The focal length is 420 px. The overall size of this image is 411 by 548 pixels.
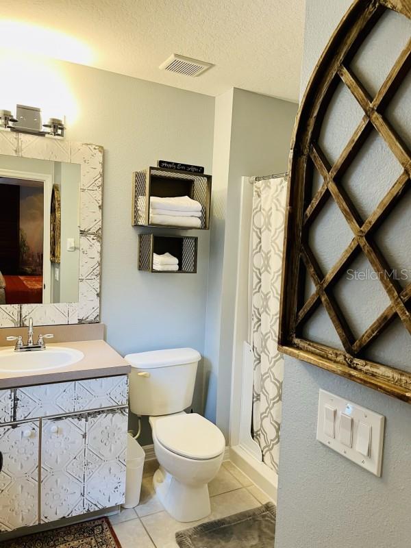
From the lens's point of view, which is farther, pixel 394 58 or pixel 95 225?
pixel 95 225

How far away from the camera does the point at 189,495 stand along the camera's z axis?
222 cm

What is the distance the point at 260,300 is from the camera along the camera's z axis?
264 cm

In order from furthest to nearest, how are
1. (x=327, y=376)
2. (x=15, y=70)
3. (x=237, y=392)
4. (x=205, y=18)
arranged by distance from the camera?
(x=237, y=392)
(x=15, y=70)
(x=205, y=18)
(x=327, y=376)

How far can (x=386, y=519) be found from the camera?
0.76m

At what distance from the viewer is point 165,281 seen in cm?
277

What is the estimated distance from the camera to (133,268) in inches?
105

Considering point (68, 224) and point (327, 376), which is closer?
point (327, 376)

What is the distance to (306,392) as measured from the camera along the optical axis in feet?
3.17

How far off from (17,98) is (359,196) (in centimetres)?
212

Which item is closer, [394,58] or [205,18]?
[394,58]

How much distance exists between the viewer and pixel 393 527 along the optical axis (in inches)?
29.6

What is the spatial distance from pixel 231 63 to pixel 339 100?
1609 millimetres

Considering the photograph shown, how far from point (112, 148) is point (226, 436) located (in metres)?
2.03

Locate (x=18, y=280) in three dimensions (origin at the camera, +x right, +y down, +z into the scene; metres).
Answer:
(-1.05, 0.04, 2.35)

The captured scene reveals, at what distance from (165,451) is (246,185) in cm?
168

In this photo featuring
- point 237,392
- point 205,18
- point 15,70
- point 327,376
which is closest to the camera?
point 327,376

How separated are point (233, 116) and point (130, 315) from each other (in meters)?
1.44

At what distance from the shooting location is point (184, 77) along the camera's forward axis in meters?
2.50

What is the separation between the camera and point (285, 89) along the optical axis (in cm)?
264

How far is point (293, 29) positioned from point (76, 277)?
67.8 inches

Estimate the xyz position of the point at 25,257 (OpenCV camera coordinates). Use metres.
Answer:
(-1.00, -0.09, 2.34)

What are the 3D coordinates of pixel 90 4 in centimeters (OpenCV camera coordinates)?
(-49, -114, 178)
